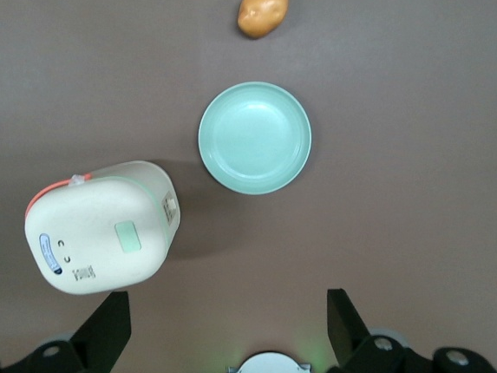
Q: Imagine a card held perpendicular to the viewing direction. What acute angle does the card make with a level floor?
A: 16°
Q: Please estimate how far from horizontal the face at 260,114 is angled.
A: 1°
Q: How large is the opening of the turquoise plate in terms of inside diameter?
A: 18.6 centimetres
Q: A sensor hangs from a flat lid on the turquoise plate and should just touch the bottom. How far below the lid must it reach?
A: 1.6 centimetres
